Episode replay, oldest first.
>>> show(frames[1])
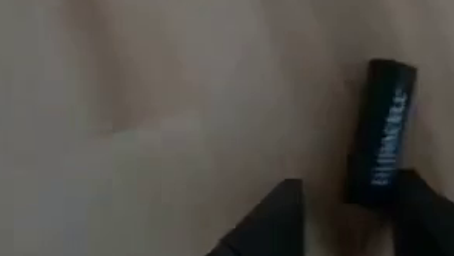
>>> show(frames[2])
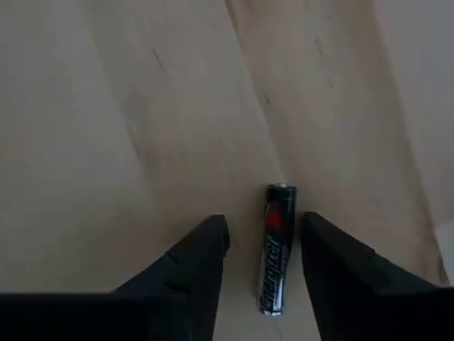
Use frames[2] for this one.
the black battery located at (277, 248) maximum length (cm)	4.0
